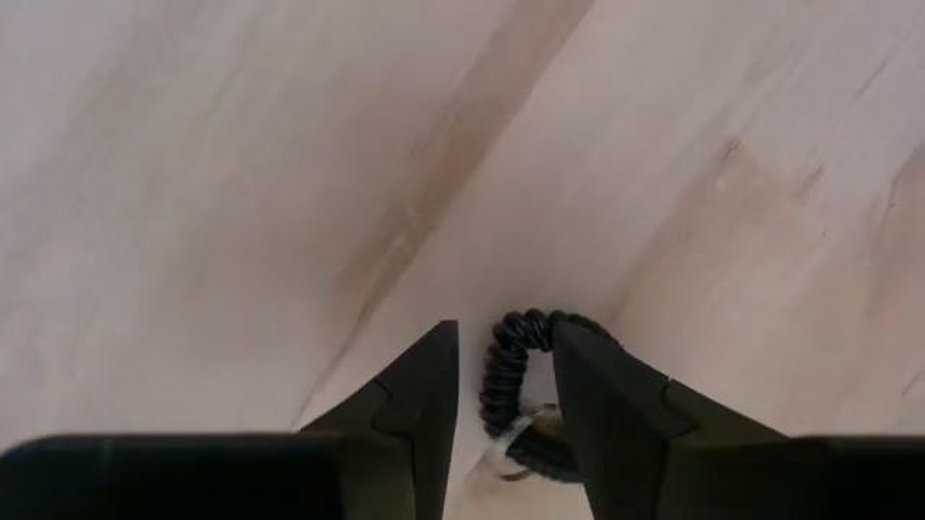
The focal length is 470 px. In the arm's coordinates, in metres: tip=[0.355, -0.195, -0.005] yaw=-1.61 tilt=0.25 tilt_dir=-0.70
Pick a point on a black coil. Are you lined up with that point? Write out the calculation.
Black coil: pixel (522, 332)
Going straight down, the gripper lands at: (509, 345)
Gap right in the image ≈ 0.003 m
Gap up in the image ≈ 0.003 m
Image right, in the arm's axes = (cos(yaw), sin(yaw)) = (cos(-1.61), sin(-1.61)) = (-0.039, -0.999)
Image up, in the arm's axes = (-sin(yaw), cos(yaw)) = (0.999, -0.039)
Move = gap right × image right + gap up × image up = 0.003 × (-0.039, -0.999) + 0.003 × (0.999, -0.039) = (0.003, -0.003) m
New position = tip + move = (0.355, -0.195) + (0.003, -0.003) = (0.358, -0.198) m
Length of the move = √(0.003² + (-0.003)²) = 0.004 m
Lined up (within 0.02 m)? 0.004 < 0.02, so yes
